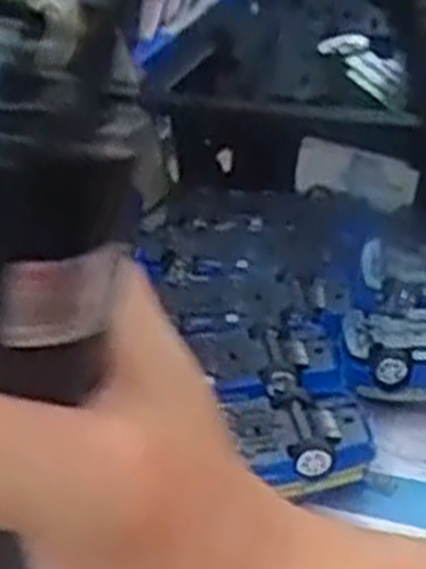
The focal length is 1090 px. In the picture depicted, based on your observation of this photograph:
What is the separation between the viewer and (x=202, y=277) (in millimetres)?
652

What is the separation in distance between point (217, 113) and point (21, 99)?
602 millimetres

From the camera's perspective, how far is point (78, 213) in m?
0.172

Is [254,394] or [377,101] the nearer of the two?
[254,394]

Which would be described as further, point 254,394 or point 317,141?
point 317,141

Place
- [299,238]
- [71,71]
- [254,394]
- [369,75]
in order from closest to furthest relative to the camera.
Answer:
[71,71] → [254,394] → [299,238] → [369,75]

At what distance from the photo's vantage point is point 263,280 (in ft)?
2.114

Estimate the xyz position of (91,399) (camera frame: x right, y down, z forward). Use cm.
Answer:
(-2.1, 2.0, 18.7)

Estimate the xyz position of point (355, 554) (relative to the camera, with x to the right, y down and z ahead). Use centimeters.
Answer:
(3.1, 5.8, 23.0)

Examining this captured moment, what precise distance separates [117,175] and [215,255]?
0.497 m

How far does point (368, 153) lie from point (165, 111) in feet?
0.516

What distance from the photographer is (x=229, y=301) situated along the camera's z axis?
624 mm

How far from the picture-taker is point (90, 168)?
6.79 inches

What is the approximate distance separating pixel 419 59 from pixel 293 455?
0.410 m

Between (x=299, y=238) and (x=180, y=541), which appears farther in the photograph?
(x=299, y=238)

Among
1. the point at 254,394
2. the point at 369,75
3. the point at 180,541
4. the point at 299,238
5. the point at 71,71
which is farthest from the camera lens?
the point at 369,75

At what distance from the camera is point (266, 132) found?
74.8cm

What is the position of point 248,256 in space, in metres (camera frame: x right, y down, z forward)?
(0.022, -0.016, 0.673)

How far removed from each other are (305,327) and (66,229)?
43.8cm

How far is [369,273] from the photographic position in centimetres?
62.9

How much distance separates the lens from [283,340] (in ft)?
1.926

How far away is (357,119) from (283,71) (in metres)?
0.069

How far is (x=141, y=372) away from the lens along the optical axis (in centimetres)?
19.8
